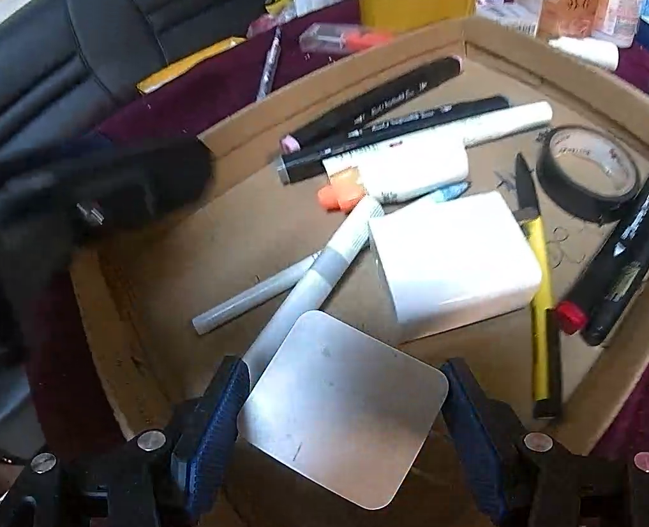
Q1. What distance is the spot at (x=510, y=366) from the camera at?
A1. 13.6 cm.

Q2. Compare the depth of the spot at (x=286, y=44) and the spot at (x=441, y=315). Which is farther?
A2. The spot at (x=286, y=44).

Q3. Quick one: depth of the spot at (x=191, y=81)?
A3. 30.0 cm.

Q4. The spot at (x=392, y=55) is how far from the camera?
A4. 22.8 cm.

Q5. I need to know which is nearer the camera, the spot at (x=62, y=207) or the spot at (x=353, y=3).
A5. The spot at (x=62, y=207).

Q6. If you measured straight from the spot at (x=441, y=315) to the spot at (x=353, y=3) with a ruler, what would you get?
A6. 37.3 cm.

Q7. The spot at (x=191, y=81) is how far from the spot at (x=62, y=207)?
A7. 28.2 cm.

